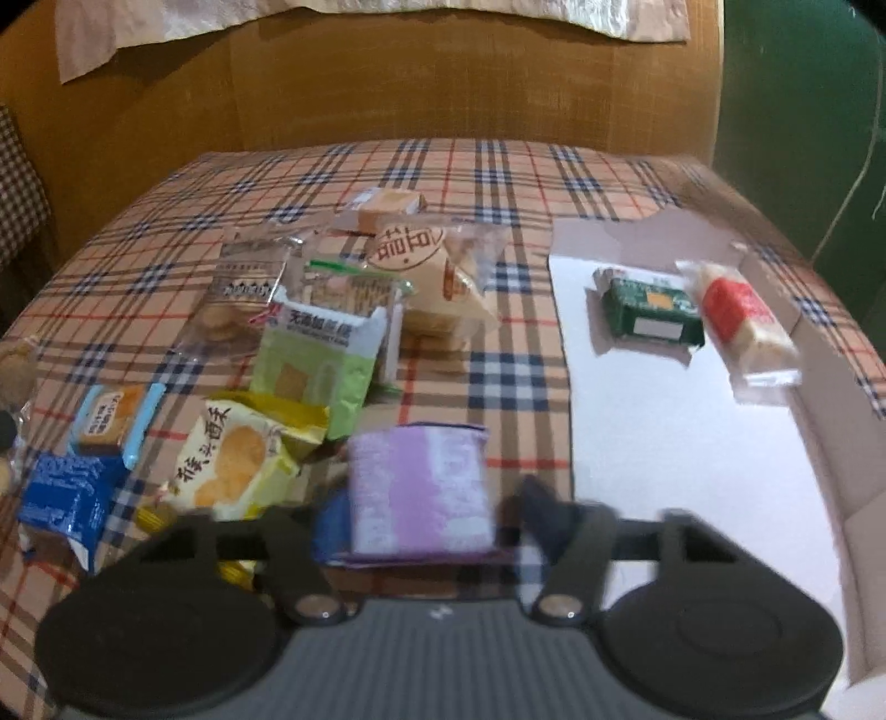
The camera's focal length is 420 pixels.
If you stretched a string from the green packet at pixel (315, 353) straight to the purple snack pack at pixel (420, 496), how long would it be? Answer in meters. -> 0.081
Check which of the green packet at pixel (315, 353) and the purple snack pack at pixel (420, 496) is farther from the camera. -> green packet
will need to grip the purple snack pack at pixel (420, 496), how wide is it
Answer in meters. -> 0.043
